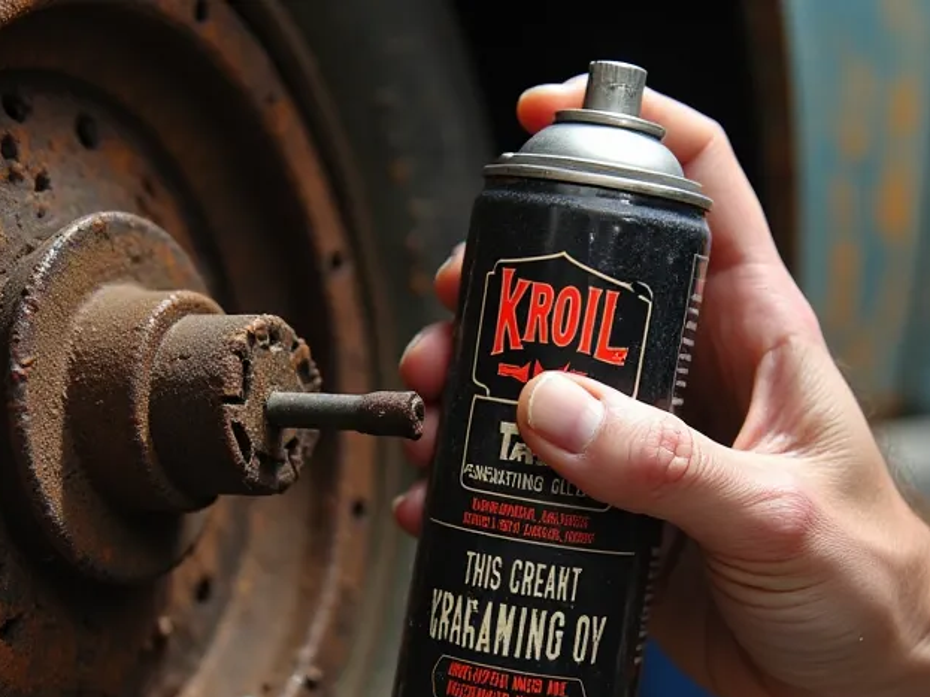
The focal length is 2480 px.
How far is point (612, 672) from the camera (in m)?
0.640
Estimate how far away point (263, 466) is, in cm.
64.6
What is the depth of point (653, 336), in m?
0.624
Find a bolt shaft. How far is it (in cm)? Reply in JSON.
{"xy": [348, 412], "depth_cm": 62.9}
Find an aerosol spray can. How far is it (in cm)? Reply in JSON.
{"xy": [518, 520], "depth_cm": 62.2}
